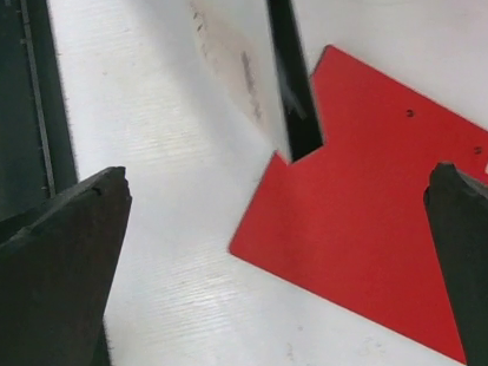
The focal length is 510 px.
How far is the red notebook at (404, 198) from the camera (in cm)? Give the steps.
Actual size ~ 23.2 cm
Edges: (351, 310), (448, 110)
Size in the image = sqrt((448 - 351)**2 + (310 - 110)**2) = 222 px
Distance = focal length * actual size / size in the image = 510 * 23.2 / 222 = 53.3 cm
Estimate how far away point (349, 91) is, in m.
0.532
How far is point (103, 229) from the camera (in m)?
0.127
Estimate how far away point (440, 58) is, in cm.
57.1
